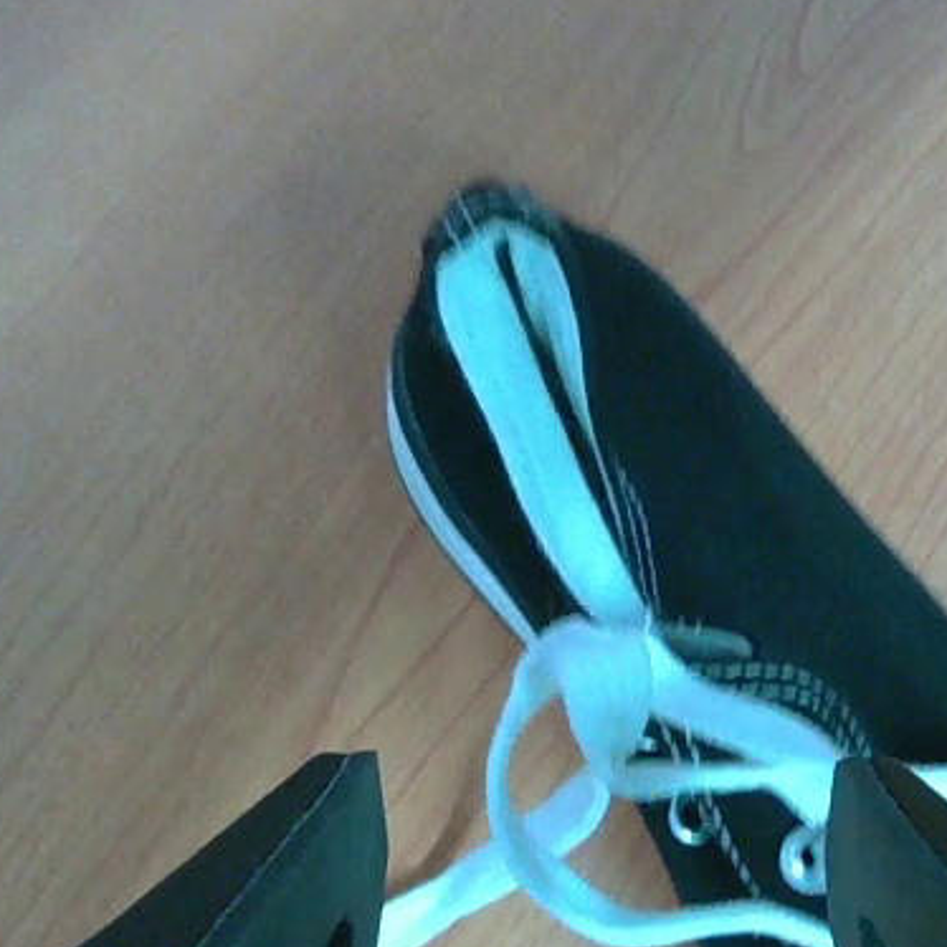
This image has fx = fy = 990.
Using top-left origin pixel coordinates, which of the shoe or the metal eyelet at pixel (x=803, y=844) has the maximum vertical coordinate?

the metal eyelet

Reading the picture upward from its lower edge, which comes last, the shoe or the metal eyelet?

the shoe

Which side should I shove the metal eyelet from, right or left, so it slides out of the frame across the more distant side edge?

right

